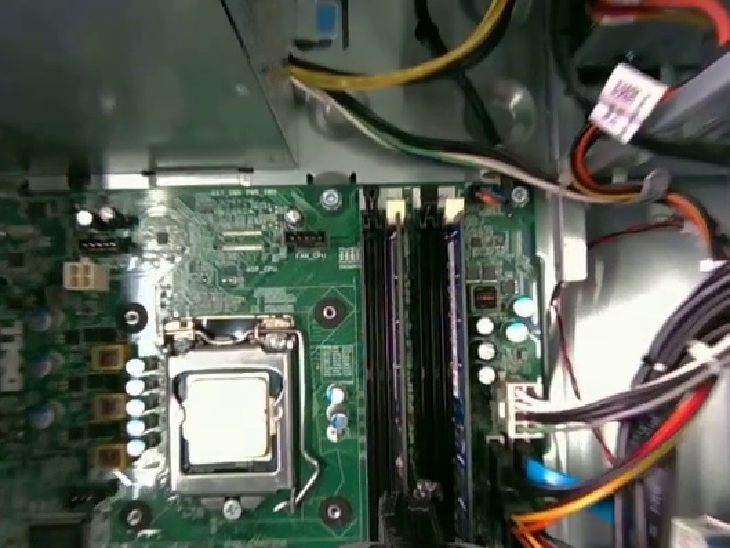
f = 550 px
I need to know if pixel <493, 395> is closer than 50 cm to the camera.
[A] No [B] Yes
[B] Yes
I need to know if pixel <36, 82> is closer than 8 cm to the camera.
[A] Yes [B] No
[B] No
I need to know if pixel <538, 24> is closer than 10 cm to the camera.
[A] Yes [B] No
[B] No
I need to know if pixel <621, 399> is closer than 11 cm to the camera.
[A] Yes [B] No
[B] No
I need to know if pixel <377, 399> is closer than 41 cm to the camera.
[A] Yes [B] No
[A] Yes
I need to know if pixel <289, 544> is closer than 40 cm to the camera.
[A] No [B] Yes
[B] Yes
